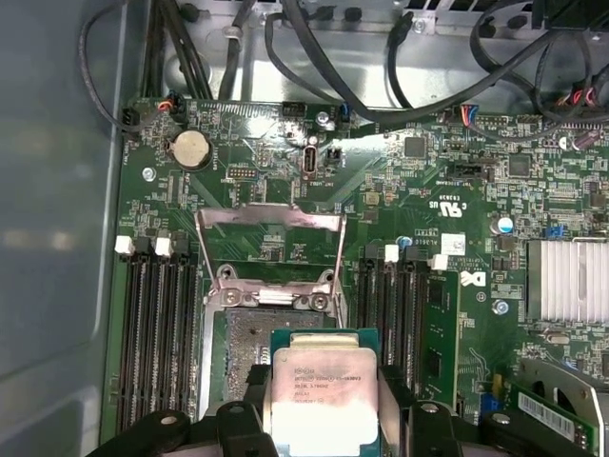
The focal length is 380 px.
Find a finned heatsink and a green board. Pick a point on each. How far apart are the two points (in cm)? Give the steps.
Finned heatsink: at (567, 271), depth ≈ 19.5 cm
Green board: at (428, 181), depth ≈ 20.7 cm
Offset across the image ≈ 8.5 cm
Depth offset = 20.7 - 19.5 = 1.2 cm
Total distance = sqrt(offset across the image^2 + depth offset^2) = sqrt(8.5^2 + 1.2^2) = 8.6 cm
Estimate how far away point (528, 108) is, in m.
0.22
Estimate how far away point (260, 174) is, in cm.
20.8
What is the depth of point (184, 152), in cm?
20.4
